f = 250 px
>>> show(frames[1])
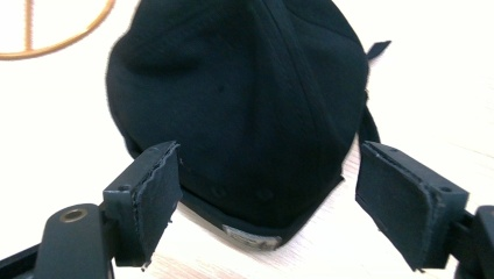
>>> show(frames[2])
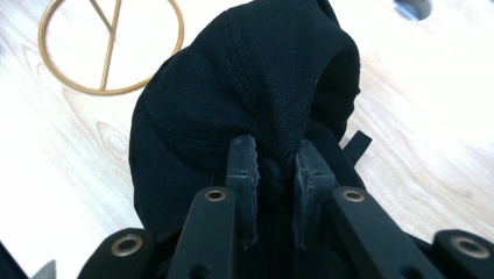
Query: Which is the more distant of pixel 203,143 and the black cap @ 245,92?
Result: Pixel 203,143 is the farther one.
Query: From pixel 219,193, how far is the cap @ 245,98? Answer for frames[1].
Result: I get 5.1 cm.
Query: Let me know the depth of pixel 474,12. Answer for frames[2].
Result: Roughly 33.3 cm from the viewpoint.
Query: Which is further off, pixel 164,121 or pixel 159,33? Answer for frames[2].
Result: I'd go with pixel 159,33.
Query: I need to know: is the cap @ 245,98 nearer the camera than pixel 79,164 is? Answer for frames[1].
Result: yes
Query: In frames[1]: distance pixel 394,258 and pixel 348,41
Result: Around 14.9 cm, point to point.
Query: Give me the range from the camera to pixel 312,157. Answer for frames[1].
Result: It's 12.0 cm away.
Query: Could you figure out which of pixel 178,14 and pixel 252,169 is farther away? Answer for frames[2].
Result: Pixel 178,14.
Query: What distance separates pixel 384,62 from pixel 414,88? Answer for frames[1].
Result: Best guess: 3.8 cm.
